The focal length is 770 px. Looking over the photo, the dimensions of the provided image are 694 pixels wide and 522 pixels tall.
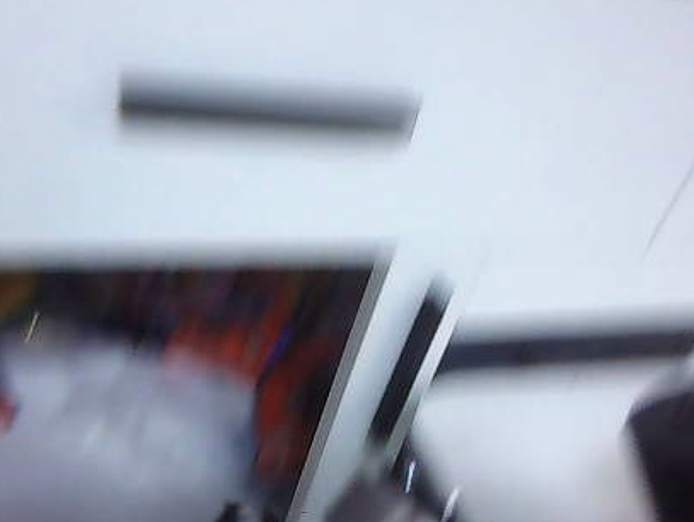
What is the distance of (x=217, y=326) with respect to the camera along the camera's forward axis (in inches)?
32.66

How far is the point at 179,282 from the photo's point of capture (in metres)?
0.855

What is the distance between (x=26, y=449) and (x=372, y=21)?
579mm

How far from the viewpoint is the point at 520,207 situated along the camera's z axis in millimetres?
477

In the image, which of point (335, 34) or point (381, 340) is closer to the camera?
point (335, 34)

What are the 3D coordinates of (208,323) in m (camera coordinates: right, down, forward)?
(-0.150, 0.068, 0.838)

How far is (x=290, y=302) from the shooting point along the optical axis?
2.695 ft

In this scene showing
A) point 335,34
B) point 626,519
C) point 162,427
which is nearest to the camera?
point 335,34

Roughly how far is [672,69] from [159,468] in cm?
56.8

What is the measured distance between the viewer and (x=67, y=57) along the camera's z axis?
1.049 ft

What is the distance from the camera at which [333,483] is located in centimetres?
59.7

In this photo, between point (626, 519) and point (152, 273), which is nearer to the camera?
point (626, 519)

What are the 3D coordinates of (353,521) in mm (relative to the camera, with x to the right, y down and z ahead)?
(2, 72, 221)

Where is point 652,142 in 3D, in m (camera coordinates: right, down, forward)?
(0.187, -0.073, 0.481)

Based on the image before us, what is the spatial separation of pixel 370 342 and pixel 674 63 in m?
0.245

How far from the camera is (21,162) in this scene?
343 millimetres

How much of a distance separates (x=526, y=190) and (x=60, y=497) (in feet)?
1.680

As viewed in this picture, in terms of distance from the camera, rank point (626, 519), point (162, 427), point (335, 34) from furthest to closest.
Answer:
point (162, 427), point (626, 519), point (335, 34)

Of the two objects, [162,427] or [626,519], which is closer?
[626,519]

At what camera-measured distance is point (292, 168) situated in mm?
397

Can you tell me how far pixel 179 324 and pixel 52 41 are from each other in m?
0.568

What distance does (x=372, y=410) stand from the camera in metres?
0.553

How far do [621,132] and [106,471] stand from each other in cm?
55.6
